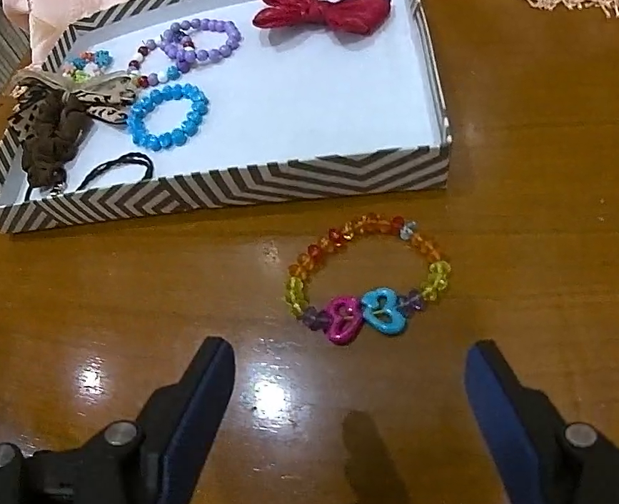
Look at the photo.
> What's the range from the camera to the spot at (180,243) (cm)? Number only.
24.4
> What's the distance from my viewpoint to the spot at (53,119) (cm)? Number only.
30.0
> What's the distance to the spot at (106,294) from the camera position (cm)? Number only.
24.1
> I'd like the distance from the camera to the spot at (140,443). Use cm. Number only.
7.6
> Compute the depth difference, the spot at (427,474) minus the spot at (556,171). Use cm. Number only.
-4.7
